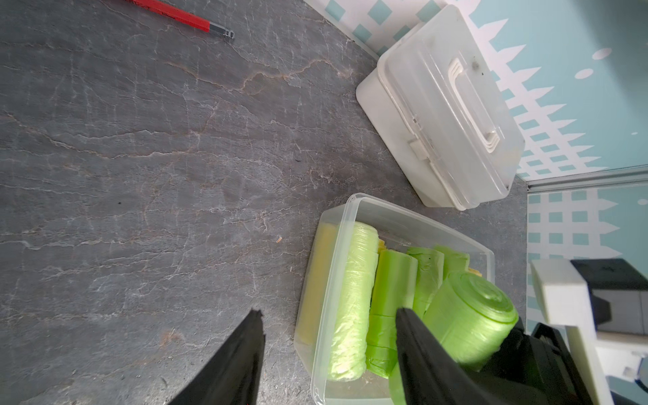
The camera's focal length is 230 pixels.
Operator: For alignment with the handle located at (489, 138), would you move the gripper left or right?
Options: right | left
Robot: right
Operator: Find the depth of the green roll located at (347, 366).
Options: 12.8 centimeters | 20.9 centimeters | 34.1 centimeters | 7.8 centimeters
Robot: 20.9 centimeters
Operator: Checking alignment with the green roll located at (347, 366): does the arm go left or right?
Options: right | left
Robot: right
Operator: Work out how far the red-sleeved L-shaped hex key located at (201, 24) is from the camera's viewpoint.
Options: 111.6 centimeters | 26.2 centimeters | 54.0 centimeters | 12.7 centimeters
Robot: 26.2 centimeters
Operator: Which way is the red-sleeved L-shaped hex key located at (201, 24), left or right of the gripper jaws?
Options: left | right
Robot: left
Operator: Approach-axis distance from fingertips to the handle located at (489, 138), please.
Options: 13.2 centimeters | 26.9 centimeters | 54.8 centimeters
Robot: 26.9 centimeters
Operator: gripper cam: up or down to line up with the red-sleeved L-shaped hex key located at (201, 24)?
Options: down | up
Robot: up
